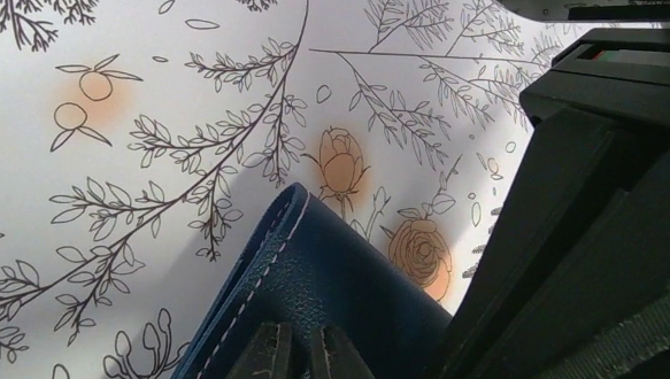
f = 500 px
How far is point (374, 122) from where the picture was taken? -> 0.153 m
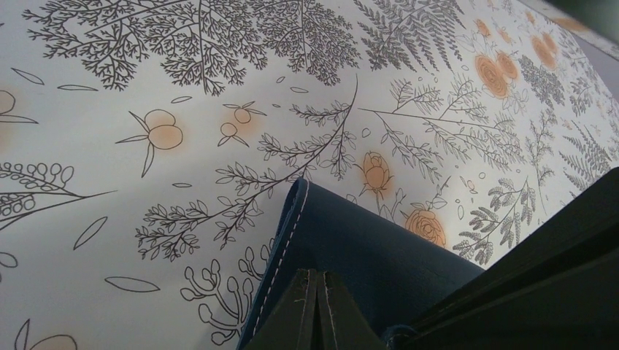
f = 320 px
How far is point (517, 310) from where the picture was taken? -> 0.072 m
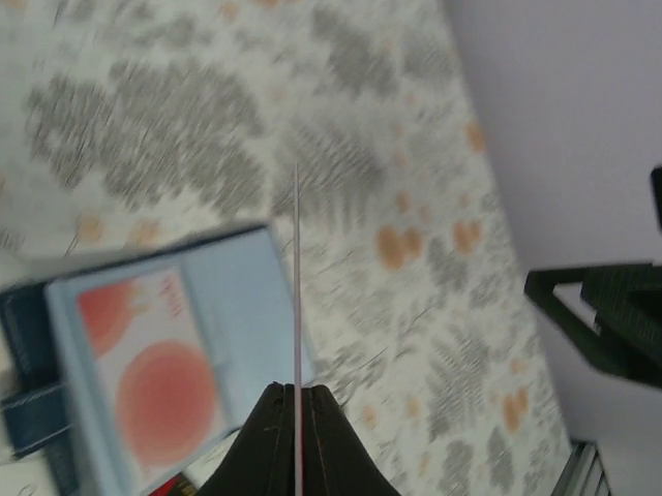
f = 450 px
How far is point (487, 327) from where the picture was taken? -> 0.506 m
